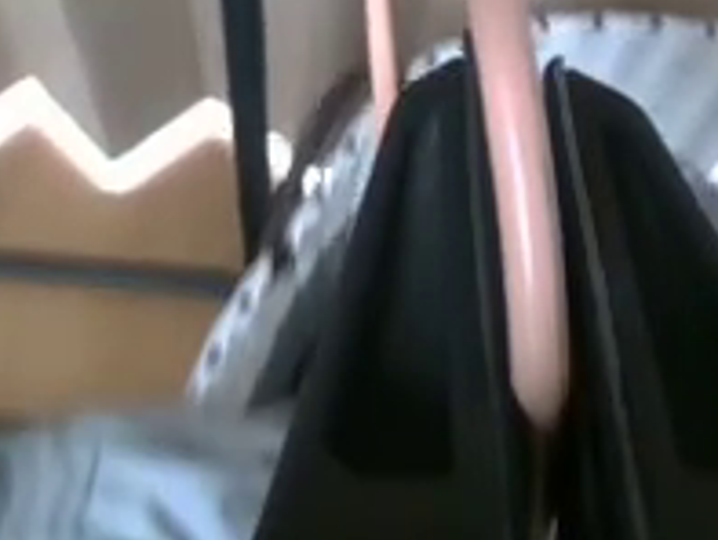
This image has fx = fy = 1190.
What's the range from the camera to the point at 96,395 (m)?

1.071

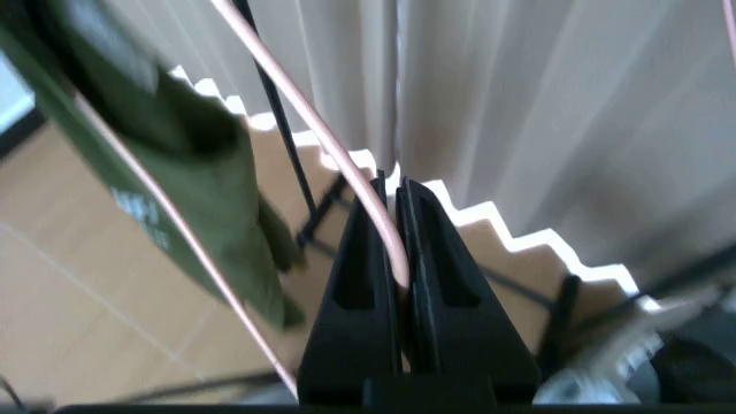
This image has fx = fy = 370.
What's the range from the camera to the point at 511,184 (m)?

0.977

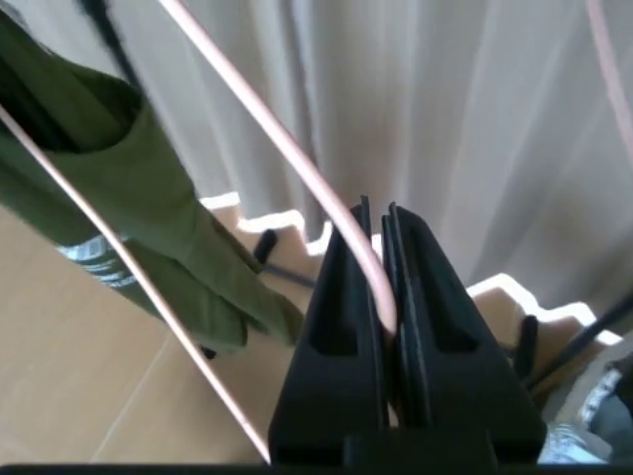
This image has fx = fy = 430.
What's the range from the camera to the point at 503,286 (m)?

1.041

